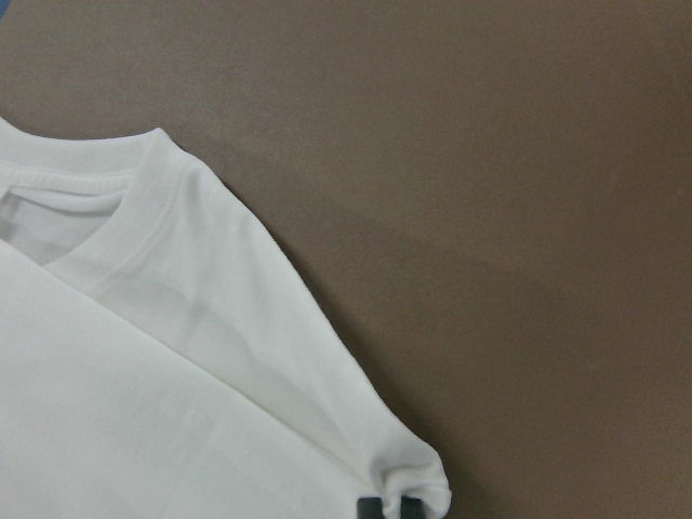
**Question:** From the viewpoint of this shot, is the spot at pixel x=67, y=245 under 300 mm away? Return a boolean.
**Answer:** True

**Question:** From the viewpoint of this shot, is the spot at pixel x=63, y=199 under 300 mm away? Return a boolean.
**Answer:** True

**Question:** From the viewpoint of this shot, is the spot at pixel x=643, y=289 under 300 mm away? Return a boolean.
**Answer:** True

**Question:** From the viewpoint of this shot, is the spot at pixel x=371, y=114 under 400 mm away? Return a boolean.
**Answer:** True

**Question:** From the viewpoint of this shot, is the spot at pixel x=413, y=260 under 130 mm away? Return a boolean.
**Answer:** False

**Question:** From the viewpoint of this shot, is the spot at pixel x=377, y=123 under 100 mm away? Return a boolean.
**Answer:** False

